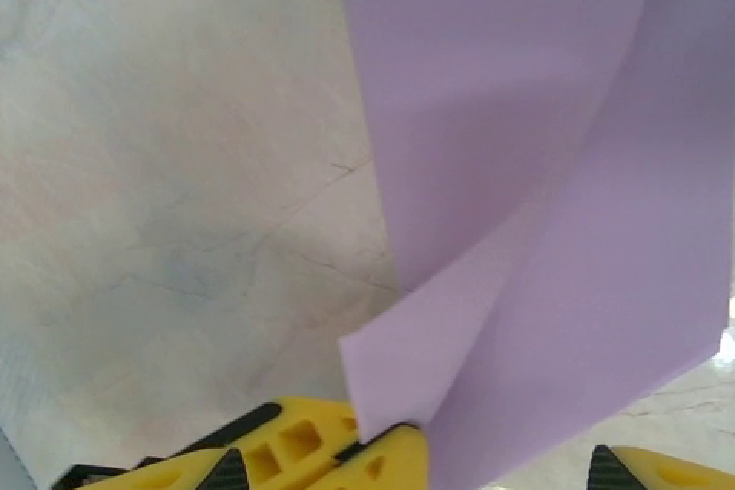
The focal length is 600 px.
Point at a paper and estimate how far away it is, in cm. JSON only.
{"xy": [545, 26], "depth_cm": 14.0}
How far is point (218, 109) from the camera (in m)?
0.213
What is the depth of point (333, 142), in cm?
19.0
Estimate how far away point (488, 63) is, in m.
0.151
